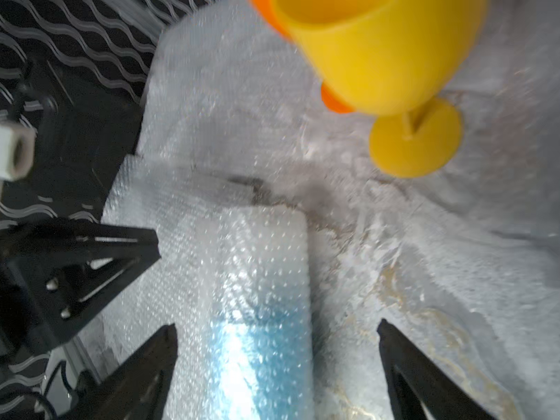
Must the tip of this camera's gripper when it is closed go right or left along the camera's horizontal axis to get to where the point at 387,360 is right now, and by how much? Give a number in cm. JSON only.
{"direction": "right", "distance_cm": 3.9}

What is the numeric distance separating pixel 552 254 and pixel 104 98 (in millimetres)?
695

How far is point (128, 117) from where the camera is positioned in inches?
20.77

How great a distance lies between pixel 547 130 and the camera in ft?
0.545

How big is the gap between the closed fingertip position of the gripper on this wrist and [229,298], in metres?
0.105

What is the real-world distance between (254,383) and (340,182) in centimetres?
18.3

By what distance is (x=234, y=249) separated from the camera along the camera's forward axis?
197 millimetres

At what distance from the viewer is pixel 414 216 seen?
0.203 metres

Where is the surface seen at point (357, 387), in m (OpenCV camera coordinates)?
(0.066, 0.142, 0.203)

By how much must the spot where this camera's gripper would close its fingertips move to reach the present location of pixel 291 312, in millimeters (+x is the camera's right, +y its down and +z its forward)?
(8, 28, 96)

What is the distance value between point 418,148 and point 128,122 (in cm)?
57.9

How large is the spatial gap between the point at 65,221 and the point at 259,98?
0.853 ft

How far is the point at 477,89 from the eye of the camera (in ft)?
0.635

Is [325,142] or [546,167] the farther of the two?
[325,142]

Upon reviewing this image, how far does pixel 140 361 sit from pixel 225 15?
52.0 cm

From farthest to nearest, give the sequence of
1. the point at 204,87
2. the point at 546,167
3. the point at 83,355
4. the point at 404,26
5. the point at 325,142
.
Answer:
the point at 83,355, the point at 204,87, the point at 325,142, the point at 546,167, the point at 404,26

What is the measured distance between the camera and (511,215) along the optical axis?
0.169m

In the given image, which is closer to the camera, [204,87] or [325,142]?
[325,142]

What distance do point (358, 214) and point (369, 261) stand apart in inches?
1.70

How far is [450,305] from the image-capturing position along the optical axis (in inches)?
7.02

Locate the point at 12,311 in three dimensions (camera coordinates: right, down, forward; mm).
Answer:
(-170, 60, 151)

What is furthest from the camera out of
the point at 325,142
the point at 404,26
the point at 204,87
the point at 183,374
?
the point at 204,87

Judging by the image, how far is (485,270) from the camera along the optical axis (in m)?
0.171

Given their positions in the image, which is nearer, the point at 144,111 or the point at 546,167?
the point at 546,167

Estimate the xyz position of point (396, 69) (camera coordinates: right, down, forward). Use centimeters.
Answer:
(5.0, -5.7, 10.1)

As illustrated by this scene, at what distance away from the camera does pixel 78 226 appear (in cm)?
18.6

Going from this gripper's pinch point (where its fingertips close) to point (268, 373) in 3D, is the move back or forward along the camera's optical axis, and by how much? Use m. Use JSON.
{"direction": "forward", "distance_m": 0.082}
